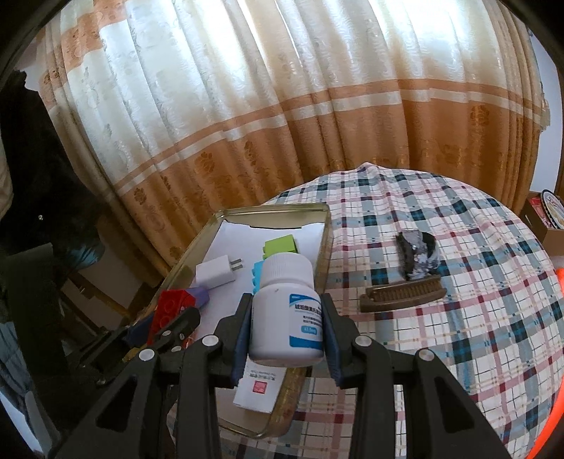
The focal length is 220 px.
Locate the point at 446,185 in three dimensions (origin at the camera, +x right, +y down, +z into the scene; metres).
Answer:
(0.289, -0.103, 0.298)

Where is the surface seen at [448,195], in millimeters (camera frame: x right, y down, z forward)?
(278, -81, 283)

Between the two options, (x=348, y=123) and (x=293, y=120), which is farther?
(x=293, y=120)

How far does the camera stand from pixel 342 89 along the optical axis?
1.390 ft

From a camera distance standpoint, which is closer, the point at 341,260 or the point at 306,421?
the point at 306,421

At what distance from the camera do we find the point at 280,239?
0.923 ft

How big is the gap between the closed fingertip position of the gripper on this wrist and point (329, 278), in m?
0.14

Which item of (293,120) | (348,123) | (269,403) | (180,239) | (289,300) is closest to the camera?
(289,300)

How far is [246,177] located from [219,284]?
17.33 inches

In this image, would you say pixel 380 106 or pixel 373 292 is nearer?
pixel 373 292

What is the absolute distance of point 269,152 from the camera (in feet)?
2.05

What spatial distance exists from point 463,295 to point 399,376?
0.20 meters

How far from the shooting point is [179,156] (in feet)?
2.05

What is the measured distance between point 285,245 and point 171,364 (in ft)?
0.71

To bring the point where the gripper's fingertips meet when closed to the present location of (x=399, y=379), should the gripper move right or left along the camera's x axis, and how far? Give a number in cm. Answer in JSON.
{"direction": "right", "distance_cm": 4.2}

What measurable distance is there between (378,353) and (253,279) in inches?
7.53

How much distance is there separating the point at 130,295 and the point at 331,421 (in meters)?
1.50

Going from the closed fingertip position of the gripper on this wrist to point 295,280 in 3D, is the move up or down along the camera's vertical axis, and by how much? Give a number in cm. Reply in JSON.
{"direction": "up", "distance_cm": 1.8}

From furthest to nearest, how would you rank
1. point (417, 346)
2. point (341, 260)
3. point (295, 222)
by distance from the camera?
1. point (295, 222)
2. point (341, 260)
3. point (417, 346)

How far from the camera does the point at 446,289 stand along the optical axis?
0.626 ft

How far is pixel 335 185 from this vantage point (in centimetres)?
40.2

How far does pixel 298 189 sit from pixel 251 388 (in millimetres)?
371

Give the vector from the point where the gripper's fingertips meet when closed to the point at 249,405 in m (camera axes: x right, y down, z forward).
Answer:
(-0.029, 0.092, 0.007)

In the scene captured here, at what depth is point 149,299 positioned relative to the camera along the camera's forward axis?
1.20m

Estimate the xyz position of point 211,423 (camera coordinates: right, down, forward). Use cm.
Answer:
(-2.1, 5.1, 4.3)

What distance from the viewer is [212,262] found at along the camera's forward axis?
29.4 centimetres

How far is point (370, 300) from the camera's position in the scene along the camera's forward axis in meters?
0.21
